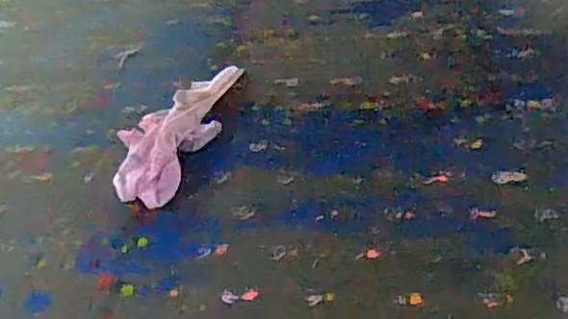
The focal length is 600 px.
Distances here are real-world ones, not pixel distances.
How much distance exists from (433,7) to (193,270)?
526 mm

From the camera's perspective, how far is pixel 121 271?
1.979ft

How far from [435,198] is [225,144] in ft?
0.81

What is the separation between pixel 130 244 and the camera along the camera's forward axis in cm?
62.3

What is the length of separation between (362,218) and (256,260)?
0.12 m

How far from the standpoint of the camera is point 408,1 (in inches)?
34.60

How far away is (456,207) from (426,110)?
142mm

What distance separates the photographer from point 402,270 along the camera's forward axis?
582mm

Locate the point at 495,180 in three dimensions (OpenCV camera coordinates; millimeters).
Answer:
(225, 22, 642)

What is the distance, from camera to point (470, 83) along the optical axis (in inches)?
29.37

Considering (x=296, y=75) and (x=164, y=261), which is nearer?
(x=164, y=261)

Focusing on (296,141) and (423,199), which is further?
(296,141)

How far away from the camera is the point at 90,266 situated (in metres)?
0.61

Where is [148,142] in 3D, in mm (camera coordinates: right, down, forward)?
(-154, -19, 688)

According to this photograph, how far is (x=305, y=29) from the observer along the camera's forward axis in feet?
2.83

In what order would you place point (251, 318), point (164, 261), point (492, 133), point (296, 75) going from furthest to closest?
point (296, 75)
point (492, 133)
point (164, 261)
point (251, 318)

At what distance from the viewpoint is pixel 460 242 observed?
0.60 m

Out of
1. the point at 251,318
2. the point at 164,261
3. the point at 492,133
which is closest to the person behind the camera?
the point at 251,318

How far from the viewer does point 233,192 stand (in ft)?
2.16

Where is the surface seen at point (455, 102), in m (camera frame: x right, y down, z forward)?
(0.206, -0.069, 0.721)

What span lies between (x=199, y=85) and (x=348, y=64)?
7.79 inches

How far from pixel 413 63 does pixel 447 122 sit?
0.12 meters

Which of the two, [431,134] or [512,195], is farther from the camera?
[431,134]
